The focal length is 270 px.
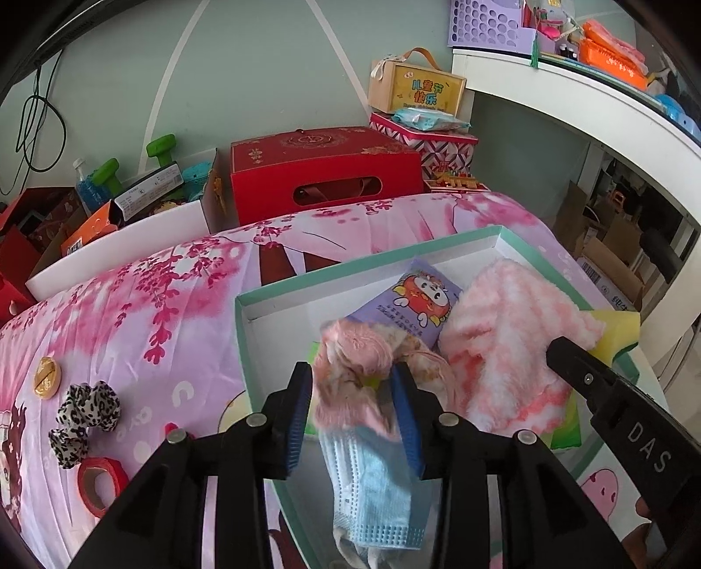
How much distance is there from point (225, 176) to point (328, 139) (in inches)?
9.32

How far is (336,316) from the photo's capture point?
0.220 meters

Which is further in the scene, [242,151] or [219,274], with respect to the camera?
[242,151]

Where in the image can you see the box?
(281, 302)

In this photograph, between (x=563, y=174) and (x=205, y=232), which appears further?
(x=563, y=174)

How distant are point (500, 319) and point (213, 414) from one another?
196 millimetres

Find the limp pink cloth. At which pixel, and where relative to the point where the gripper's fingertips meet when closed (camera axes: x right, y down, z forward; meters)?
(351, 350), offset (0.001, -0.011, -0.004)

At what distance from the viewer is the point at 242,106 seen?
1.470 feet

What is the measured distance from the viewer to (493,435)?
7.1 cm

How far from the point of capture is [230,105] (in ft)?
1.424

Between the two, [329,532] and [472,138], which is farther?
[472,138]

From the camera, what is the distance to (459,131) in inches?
18.99

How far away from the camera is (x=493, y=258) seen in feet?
0.885

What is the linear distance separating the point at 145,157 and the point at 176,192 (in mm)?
209

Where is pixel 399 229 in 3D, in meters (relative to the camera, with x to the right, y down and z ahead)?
(0.058, -0.084, 0.303)

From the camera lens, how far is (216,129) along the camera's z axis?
46.1cm

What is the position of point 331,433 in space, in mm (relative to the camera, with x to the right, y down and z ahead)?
(-8, 61, 115)

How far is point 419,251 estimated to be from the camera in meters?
0.244

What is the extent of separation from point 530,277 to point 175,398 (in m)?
0.260
